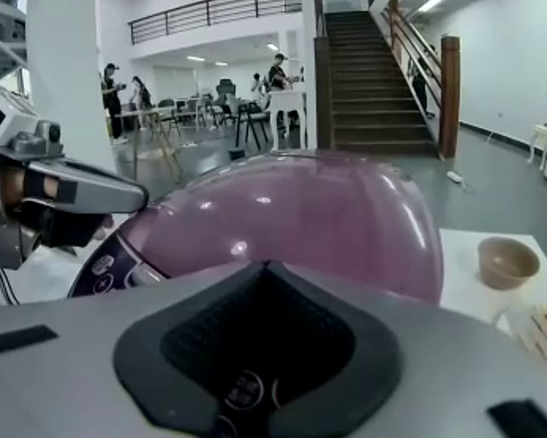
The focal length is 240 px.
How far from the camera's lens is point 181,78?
20.781 feet

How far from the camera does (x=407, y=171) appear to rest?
2063 mm

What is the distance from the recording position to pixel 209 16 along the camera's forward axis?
16.168 ft

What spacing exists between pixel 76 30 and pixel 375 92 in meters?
3.45

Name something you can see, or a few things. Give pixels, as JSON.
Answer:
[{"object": "dome", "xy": [304, 212]}]

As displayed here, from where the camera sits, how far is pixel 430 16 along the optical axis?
3.36 m

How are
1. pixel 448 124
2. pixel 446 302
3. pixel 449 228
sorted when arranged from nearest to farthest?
pixel 446 302
pixel 449 228
pixel 448 124

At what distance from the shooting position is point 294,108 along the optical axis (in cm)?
242.7

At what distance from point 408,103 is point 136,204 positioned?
349.1cm

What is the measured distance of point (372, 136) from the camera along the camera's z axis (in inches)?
102.40

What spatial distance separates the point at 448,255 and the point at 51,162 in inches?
24.86

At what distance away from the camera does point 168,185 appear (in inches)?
90.20

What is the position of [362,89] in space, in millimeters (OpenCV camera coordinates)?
(1341, -1830, 3001)

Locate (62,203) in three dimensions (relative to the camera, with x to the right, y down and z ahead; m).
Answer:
(-0.176, -0.002, 0.165)

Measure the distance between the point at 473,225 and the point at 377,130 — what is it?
1763 mm

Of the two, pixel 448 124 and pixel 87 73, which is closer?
pixel 87 73

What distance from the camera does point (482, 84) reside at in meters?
2.58

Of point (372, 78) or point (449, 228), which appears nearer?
point (449, 228)
